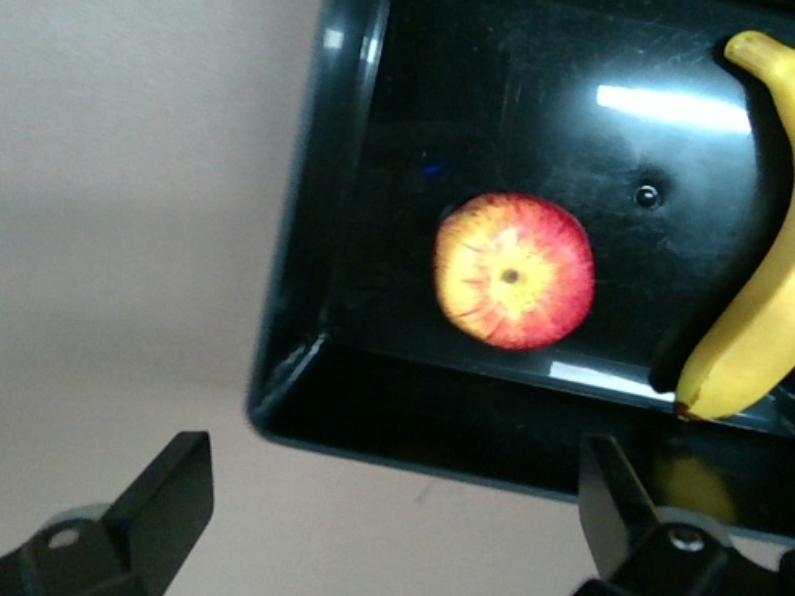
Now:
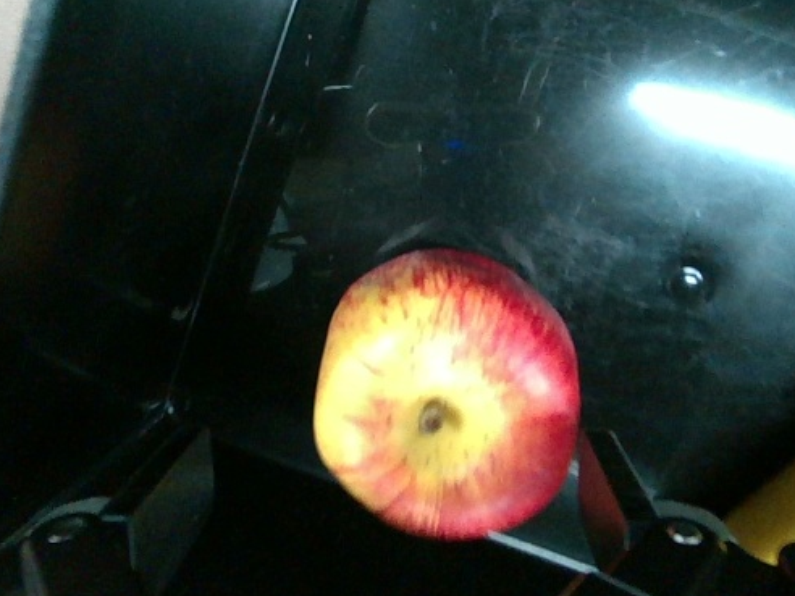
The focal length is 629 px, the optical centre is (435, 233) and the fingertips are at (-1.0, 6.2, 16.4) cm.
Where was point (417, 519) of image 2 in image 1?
[511, 336]
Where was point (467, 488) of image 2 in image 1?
[537, 313]
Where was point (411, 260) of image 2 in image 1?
[478, 197]
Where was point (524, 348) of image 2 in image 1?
[556, 225]
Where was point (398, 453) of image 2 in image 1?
[495, 298]
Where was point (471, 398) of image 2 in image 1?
[531, 260]
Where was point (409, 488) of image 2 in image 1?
[504, 318]
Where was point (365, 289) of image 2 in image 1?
[457, 215]
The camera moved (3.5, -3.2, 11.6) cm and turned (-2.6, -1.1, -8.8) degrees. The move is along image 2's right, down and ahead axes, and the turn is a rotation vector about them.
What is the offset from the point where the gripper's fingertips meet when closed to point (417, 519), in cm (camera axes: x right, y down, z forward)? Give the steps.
Match in image 1: (511, 336)
Lens distortion: small
With the camera's turn undone = (511, 336) rotated by (2.6, 1.1, 8.8) degrees = (508, 318)
Parallax in y = 318 − 519 = -201 px
Pixels from centre = 318 − 233 = 85 px
Depth = (focal length × move down − pixels from centre × move ahead) / parallax = (629 × (-3.2) − 85 × 11.6) / (-201) = (-2012.8 − 986) / (-201) = -2998.8 / (-201) = 14.9 cm
Right of the camera = (x − centre x) × depth / focal length = (417 − 435) × 14.9 / 629 = -0.4 cm
Down from the camera = (y − centre y) × depth / focal length = (519 − 233) × 14.9 / 629 = 6.8 cm
From the fingertips = (right, down, depth) − fingertips = (-0.4, 6.8, 14.9) − (-1.0, 6.2, 16.4) = (0.6, 0.6, -1.5) cm
Would the fingertips close on that exact spot? yes
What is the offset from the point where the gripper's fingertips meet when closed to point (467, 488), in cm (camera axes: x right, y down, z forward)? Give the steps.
Match in image 1: (537, 313)
Lens distortion: small
With the camera's turn undone = (537, 313) rotated by (2.6, 1.1, 8.8) degrees = (538, 300)
Parallax in y = 300 − 488 = -188 px
Pixels from centre = 300 − 233 = 67 px
Depth = (focal length × move down − pixels from centre × move ahead) / parallax = (629 × (-3.2) − 67 × 11.6) / (-188) = (-2012.8 − 777.2) / (-188) = -2790 / (-188) = 14.8 cm
Right of the camera = (x − centre x) × depth / focal length = (467 − 435) × 14.8 / 629 = 0.8 cm
Down from the camera = (y − centre y) × depth / focal length = (488 − 233) × 14.8 / 629 = 6.0 cm
From the fingertips = (right, down, depth) − fingertips = (0.8, 6.0, 14.8) − (-1.0, 6.2, 16.4) = (1.8, -0.2, -1.6) cm
Would the fingertips close on that exact spot? yes
